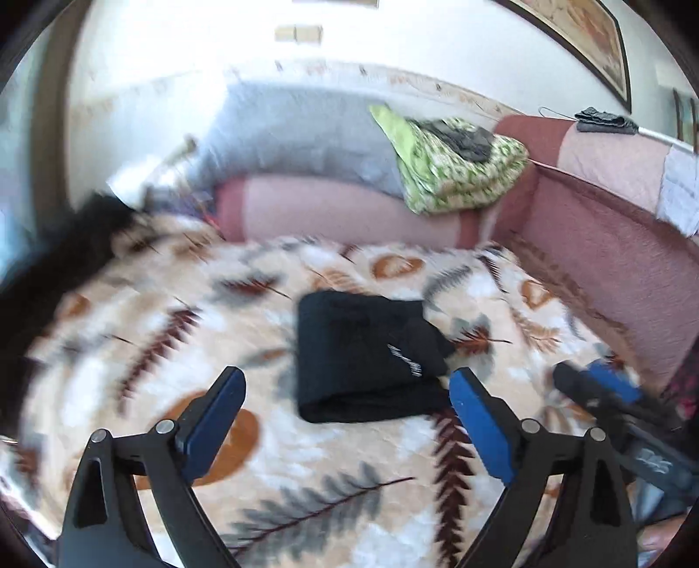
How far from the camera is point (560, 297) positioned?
540 millimetres

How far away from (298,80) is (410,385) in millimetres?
958

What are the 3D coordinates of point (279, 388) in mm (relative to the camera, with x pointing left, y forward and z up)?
(78, 289, -109)

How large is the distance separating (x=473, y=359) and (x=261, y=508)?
1.104 feet

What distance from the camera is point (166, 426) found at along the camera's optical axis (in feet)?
0.21

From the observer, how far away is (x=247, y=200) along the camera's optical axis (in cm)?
64.2

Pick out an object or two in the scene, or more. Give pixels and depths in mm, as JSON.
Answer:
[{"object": "leaf-patterned blanket", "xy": [305, 480], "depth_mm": 195}, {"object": "grey blanket", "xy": [297, 130], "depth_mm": 595}, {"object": "green patterned cloth", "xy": [458, 170], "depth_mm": 583}, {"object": "black pants", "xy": [366, 354], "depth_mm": 285}]

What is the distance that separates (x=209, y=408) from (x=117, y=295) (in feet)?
1.57

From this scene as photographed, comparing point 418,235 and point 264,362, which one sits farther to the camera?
point 418,235

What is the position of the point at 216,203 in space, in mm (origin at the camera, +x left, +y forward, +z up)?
(359, 649, 248)

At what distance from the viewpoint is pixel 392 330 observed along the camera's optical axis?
13.04 inches

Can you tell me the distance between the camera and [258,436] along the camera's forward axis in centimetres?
22.8

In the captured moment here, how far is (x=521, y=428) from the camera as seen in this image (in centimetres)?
6.4

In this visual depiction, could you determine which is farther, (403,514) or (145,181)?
(145,181)

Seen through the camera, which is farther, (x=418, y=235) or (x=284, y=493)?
(x=418, y=235)

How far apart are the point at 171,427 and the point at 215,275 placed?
47.3 centimetres

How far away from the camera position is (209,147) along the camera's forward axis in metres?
0.56

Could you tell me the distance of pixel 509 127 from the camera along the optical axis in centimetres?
74.8
